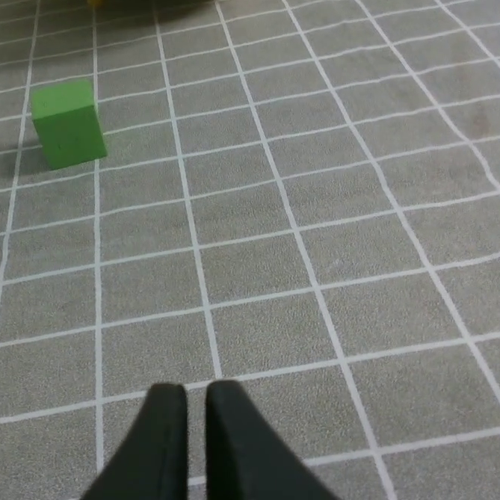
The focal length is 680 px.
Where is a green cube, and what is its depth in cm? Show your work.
Position in the image: (63, 102)
Edge pixels: (57, 83), (75, 164)
Apparent size = sqrt((75 - 57)^2 + (164 - 83)^2) = 83 px
True size: about 4.7 cm
Distance from the camera = focal length * true size / apparent size = 680 * 4.7 / 83 = 38.5 cm
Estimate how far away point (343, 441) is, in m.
0.242
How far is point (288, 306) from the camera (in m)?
0.293
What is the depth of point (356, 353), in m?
0.269
